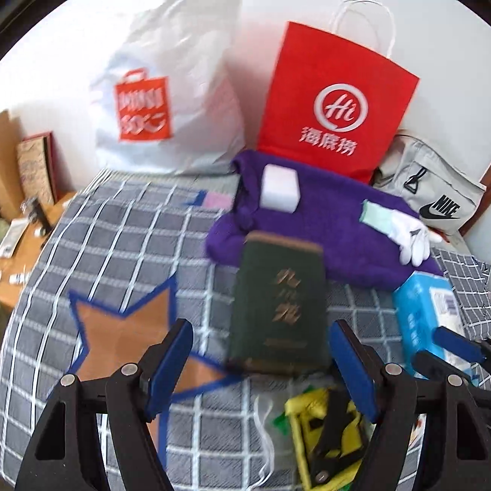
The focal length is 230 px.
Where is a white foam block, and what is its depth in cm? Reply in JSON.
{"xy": [280, 195], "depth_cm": 31.4}
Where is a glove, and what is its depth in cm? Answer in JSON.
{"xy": [406, 230], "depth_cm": 32.6}
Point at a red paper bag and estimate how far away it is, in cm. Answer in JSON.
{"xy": [337, 99], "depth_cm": 27.9}
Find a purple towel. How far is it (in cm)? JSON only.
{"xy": [329, 201], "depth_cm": 37.9}
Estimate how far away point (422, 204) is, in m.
0.401
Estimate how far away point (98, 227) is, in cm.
24.8
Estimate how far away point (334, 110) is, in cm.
29.5
